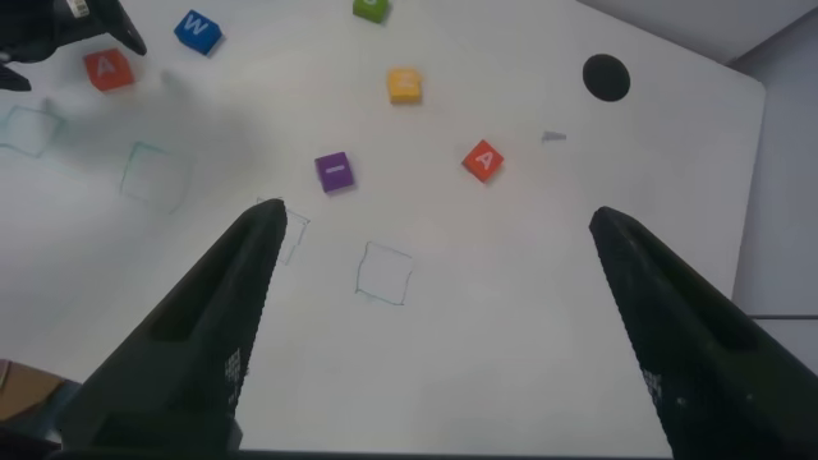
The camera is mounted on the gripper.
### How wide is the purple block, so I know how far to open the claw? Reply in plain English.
About 2.9cm, judging by the image.

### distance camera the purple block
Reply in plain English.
Approximately 39.0cm.

